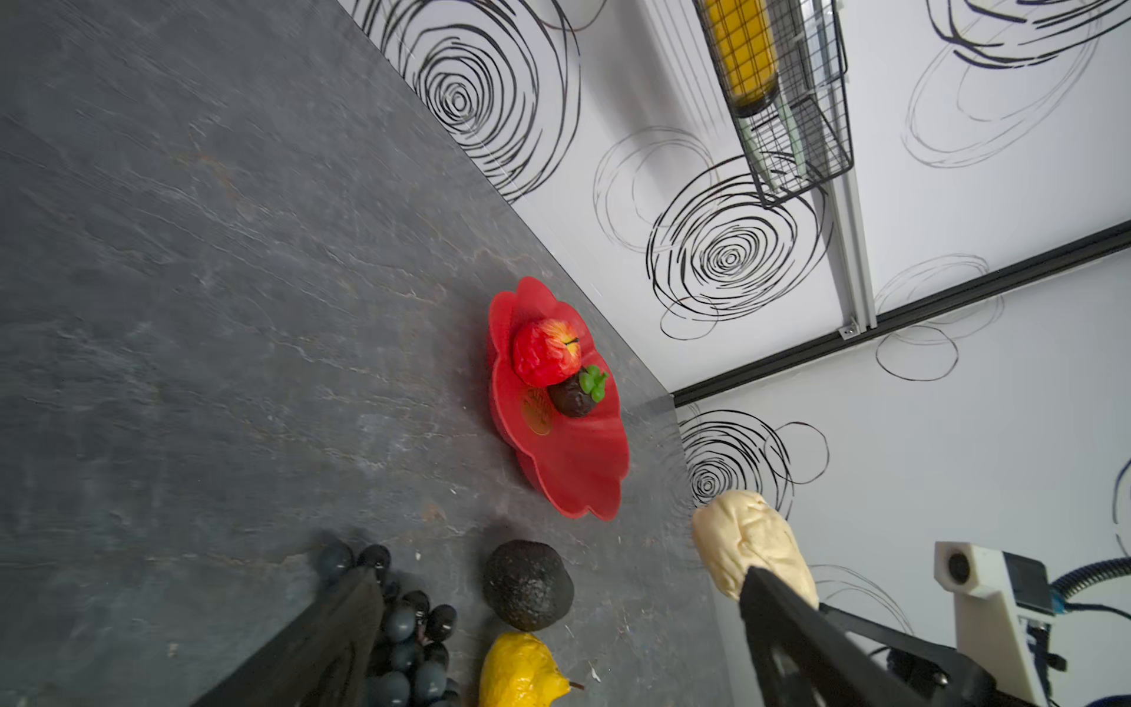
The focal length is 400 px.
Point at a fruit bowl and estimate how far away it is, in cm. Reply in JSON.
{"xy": [571, 452], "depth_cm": 47.1}
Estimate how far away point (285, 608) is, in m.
0.201
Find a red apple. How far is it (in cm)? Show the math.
Location: (548, 347)
Endpoints: (512, 359), (579, 346)
Apparent span = sqrt((579 - 512)^2 + (359 - 346)^2) = 68 px
Real span: about 7.3 cm
Depth = focal length * real span / apparent span = 400 * 7.3 / 68 = 42.9 cm
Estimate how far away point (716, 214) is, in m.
0.659
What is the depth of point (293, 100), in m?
0.321
